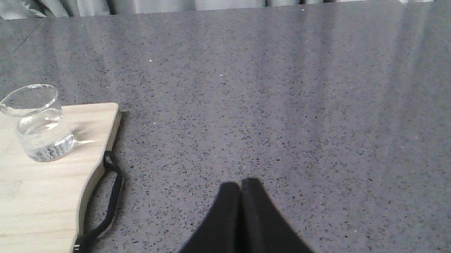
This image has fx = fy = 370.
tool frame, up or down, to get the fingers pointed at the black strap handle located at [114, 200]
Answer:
Move down.
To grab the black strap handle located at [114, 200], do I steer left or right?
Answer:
Confirmed: left.
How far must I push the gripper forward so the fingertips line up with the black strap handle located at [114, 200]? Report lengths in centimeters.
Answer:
The black strap handle located at [114, 200]: 17.9 cm.
